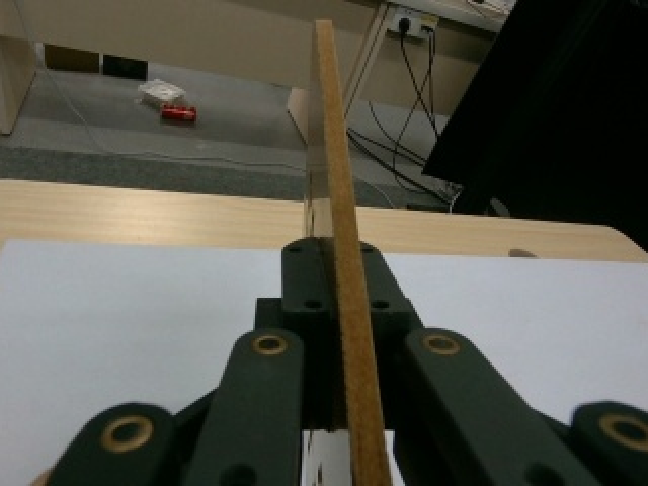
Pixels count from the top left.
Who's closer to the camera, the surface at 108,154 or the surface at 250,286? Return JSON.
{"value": "surface at 250,286"}
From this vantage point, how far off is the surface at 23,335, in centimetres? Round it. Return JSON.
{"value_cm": 23}
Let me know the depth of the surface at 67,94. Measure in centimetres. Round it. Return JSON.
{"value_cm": 169}
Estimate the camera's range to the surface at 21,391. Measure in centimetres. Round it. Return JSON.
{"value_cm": 21}
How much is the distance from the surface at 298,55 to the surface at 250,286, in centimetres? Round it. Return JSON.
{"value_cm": 139}
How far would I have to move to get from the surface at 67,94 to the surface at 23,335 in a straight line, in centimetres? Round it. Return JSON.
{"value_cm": 182}
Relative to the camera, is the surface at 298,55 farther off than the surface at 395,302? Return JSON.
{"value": true}
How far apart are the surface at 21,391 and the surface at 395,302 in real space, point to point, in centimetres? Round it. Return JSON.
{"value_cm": 22}
